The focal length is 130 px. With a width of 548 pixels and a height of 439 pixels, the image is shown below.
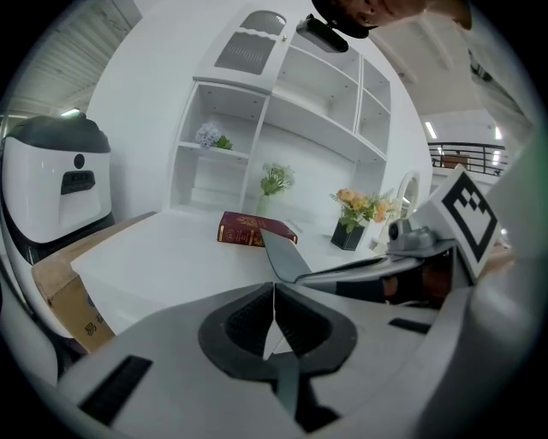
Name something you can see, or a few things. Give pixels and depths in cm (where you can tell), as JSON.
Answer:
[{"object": "white table", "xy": [163, 256], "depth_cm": 19.9}, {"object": "white rounded machine", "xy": [59, 182]}, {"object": "notebook", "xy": [254, 229], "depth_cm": 34.5}, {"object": "cardboard box", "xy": [68, 300]}]

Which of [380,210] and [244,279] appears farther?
[380,210]

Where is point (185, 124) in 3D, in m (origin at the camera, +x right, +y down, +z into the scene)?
(-0.307, -0.331, 0.342)

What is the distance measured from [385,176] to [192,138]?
3.280ft

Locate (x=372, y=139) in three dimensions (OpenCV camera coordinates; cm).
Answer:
(64.4, -51.4, 63.2)

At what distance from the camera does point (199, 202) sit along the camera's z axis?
0.61 m

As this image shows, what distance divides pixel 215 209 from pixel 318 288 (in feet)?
1.86

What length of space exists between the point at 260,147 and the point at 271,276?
2.081ft

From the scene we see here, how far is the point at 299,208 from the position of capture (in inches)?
30.89

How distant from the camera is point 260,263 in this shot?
0.28 metres

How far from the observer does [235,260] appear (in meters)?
0.26

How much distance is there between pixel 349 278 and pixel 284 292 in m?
0.05

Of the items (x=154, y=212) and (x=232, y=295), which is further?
(x=154, y=212)

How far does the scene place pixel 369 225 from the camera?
66.4cm

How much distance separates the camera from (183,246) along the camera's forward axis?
0.25 metres

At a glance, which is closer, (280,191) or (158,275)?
(158,275)

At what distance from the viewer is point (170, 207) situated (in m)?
0.41

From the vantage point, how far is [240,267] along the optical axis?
0.24 m
